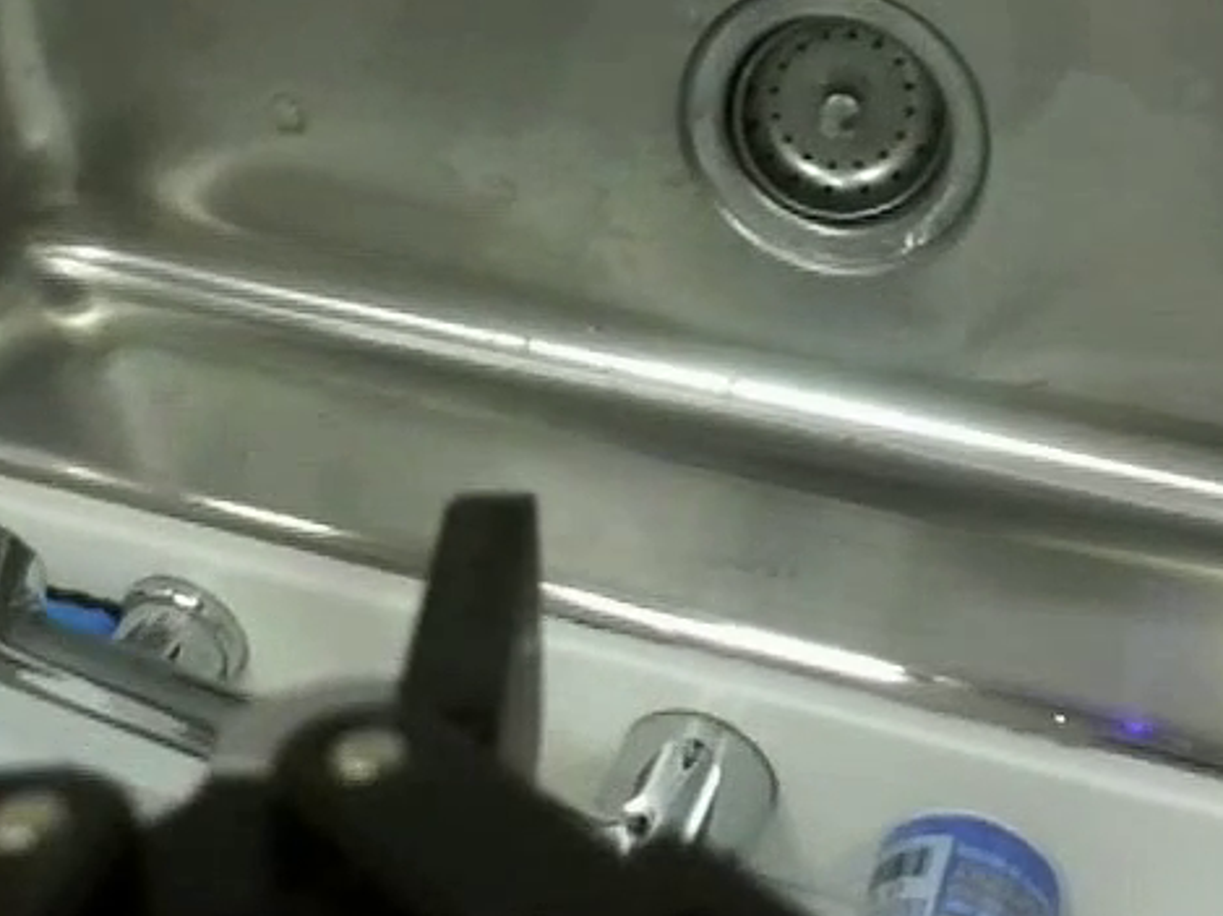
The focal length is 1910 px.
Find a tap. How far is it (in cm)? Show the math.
Pixel: (689, 786)
Endpoints: (607, 779), (776, 787)
Size in pixels = sqrt((776 - 607)^2 + (787 - 779)^2) = 169 px
True size ≈ 6.0 cm
Distance = focal length * true size / size in pixels = 1910 * 6.0 / 169 = 67.8 cm
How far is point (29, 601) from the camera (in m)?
0.523
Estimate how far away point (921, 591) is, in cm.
70.3
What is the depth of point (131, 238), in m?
0.842
